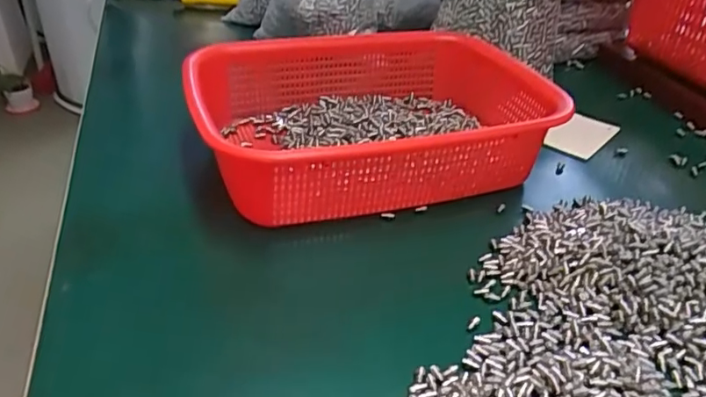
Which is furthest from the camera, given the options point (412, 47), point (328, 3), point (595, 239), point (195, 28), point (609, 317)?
point (195, 28)

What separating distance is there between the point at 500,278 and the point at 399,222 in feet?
0.294

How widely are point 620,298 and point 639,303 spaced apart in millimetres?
11

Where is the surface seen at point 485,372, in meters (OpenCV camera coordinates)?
(0.071, 0.094, 0.303)

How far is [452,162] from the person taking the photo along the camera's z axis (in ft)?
1.352

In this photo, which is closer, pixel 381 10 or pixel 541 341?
pixel 541 341

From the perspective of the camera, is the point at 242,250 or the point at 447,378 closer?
the point at 447,378

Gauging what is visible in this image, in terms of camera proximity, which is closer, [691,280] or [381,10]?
[691,280]

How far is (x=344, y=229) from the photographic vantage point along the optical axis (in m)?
0.417

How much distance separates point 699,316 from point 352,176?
228 mm

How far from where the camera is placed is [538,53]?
1.966 ft

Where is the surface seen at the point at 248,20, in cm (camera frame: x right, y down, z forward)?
(-15.0, -25.6, 81.0)

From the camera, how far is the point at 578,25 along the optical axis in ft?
2.251

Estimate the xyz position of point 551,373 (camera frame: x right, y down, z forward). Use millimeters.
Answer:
(106, 93, 300)

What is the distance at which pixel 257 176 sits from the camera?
14.32 inches

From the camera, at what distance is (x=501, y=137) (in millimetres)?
397

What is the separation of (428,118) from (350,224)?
0.175 metres

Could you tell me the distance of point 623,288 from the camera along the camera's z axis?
35.2cm

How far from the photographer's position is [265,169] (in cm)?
35.8

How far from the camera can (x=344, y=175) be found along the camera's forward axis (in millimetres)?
382

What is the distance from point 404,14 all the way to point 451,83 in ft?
0.500

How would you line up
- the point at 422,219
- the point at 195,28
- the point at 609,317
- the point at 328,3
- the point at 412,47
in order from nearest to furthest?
the point at 609,317, the point at 422,219, the point at 412,47, the point at 328,3, the point at 195,28

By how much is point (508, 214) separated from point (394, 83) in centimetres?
20.9
